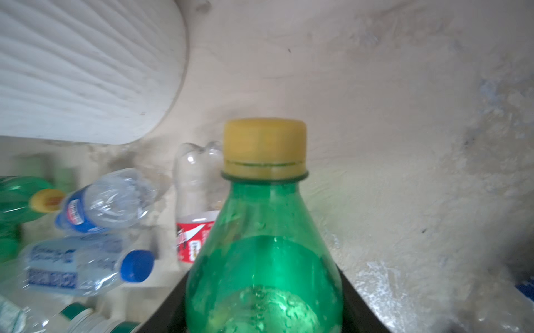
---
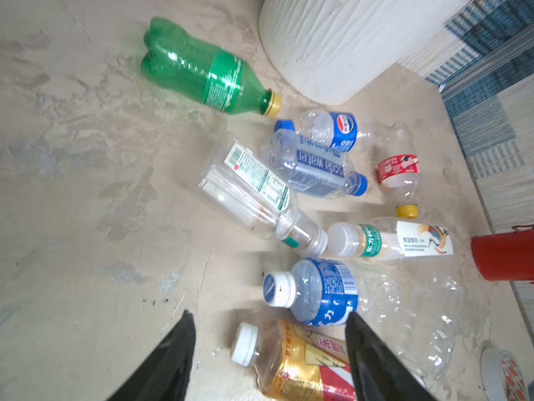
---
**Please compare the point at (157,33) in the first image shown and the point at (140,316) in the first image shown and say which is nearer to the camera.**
The point at (157,33) in the first image shown

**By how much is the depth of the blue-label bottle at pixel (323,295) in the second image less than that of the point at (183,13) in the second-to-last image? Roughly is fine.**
0.04 meters

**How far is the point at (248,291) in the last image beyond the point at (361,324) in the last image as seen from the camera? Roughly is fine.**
0.16 meters

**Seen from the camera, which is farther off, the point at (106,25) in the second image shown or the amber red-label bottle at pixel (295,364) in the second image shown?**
The point at (106,25) in the second image shown

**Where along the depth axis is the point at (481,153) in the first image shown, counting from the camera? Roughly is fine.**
0.16 meters

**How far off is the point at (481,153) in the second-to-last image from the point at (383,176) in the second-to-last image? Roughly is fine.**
0.08 meters

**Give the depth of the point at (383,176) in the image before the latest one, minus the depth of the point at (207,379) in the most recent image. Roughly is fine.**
-0.03 meters

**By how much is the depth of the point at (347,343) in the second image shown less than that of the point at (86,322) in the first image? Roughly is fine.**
0.14 meters

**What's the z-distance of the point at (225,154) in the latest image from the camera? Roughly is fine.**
0.20 meters

